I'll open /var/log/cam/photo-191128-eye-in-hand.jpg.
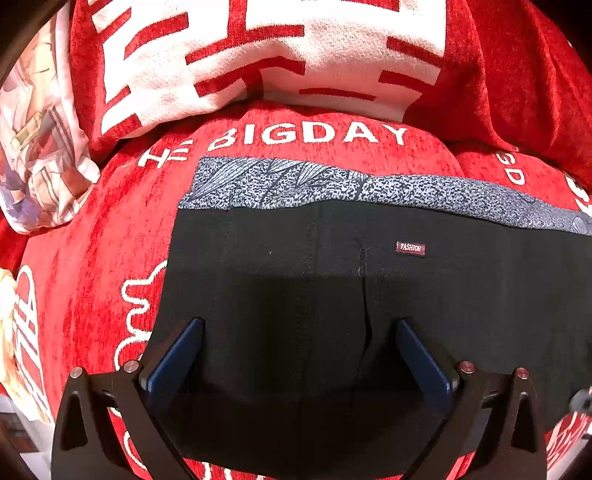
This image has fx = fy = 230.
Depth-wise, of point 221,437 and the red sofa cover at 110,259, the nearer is point 221,437.
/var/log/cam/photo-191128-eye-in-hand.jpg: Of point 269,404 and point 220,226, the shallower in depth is point 269,404.
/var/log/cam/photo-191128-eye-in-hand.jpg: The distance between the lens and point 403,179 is 11.7 cm.
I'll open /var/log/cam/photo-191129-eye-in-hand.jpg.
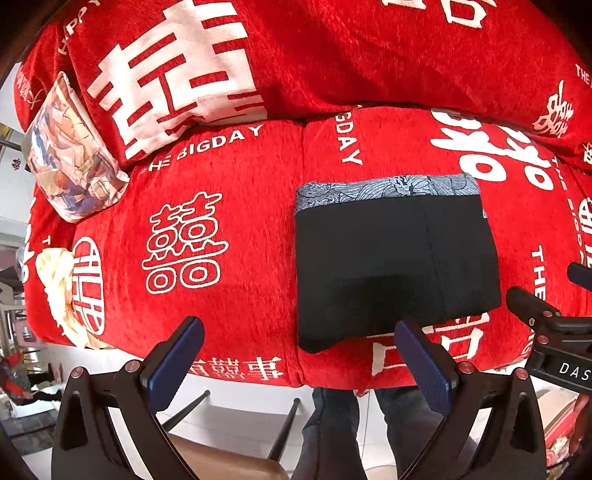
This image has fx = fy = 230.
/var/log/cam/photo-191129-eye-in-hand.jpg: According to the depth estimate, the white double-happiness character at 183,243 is 36.2 cm from the camera.
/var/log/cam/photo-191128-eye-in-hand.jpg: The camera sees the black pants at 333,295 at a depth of 10.6 cm.
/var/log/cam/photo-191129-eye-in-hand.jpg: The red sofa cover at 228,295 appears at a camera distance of 34.0 cm.
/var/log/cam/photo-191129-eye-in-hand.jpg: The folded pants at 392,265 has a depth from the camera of 24.8 cm.
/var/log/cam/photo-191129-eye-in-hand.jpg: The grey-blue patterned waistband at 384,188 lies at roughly 25.8 cm from the camera.
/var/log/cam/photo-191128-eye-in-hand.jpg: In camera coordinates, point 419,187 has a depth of 11.5 cm.
